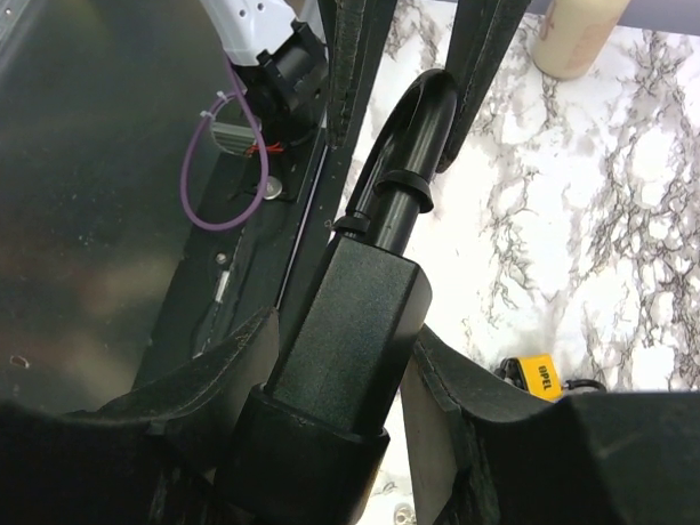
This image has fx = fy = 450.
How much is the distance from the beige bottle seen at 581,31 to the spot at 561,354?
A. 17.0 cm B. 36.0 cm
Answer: B
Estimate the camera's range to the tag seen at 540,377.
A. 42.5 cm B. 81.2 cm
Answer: A
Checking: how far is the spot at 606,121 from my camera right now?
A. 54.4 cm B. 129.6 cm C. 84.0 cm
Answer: A
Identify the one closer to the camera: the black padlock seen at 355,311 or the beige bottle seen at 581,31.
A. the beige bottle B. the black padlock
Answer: B
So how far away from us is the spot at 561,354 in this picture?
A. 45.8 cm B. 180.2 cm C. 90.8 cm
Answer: A
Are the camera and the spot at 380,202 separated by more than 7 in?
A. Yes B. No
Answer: B
